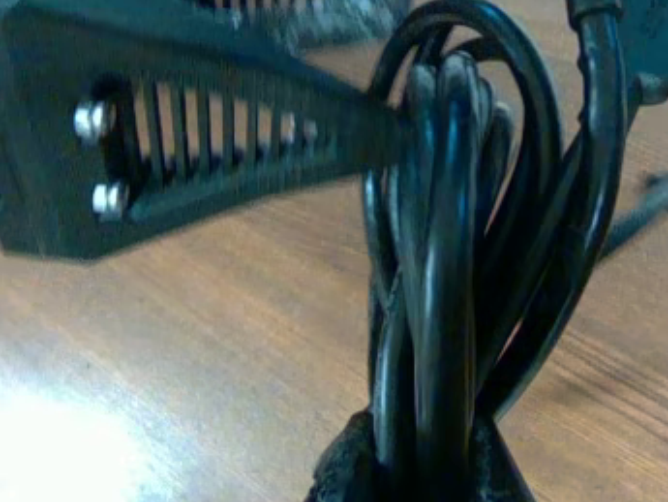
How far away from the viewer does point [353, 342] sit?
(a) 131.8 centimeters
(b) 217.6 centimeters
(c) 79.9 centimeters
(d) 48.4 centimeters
d
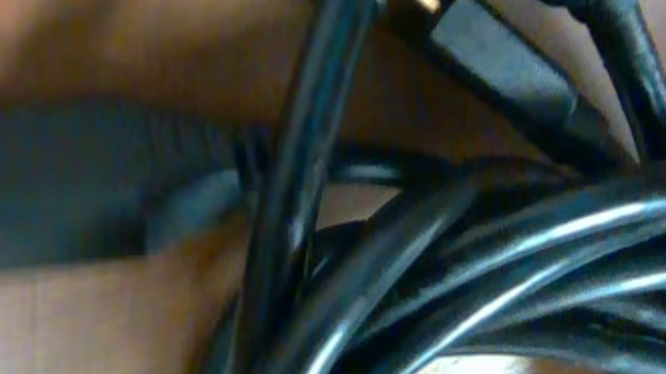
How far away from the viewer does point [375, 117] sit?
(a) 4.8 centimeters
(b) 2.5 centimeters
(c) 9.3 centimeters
c
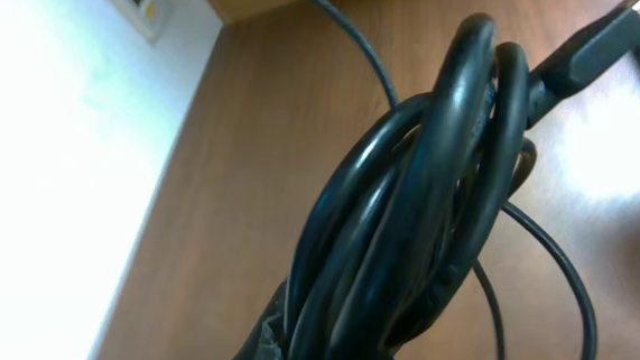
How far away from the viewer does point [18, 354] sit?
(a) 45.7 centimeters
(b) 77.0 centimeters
a
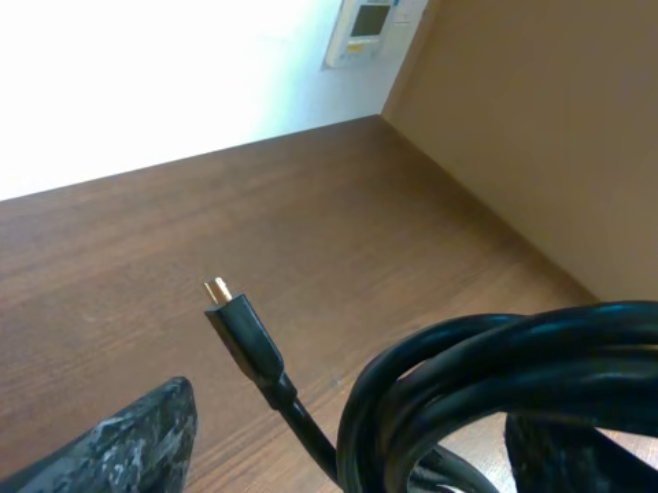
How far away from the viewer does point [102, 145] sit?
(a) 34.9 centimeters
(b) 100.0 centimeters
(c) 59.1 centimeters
c
